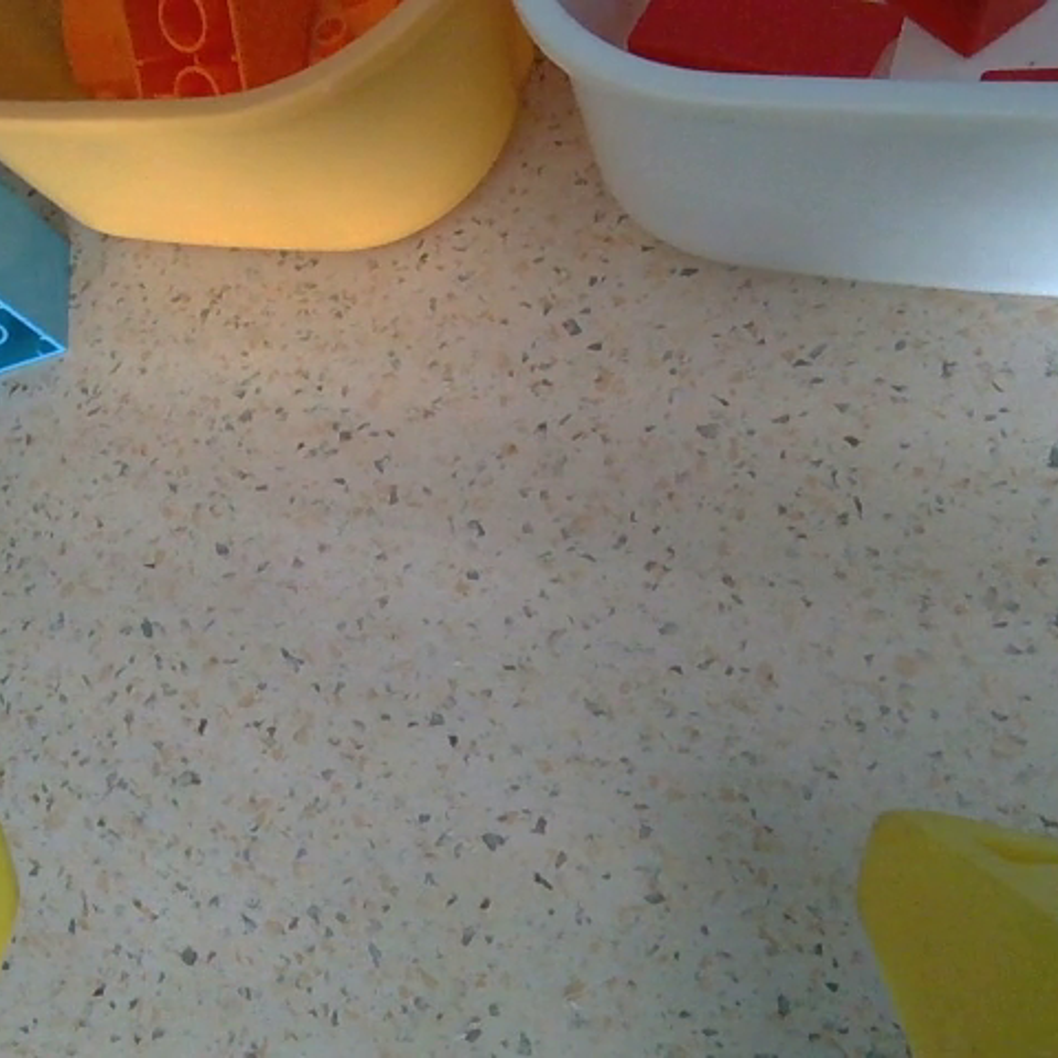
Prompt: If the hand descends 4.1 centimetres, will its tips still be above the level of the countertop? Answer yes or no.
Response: yes

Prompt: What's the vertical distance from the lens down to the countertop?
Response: 17.6 centimetres

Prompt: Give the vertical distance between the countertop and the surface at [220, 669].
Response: 0.0 centimetres

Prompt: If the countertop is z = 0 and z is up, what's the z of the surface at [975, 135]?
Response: 6.0 centimetres

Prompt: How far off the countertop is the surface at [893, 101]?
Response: 6.6 centimetres

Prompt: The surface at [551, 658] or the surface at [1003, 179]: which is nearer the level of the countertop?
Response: the surface at [551, 658]

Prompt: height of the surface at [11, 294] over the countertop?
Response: 2.2 centimetres

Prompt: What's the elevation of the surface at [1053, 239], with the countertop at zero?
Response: 2.9 centimetres

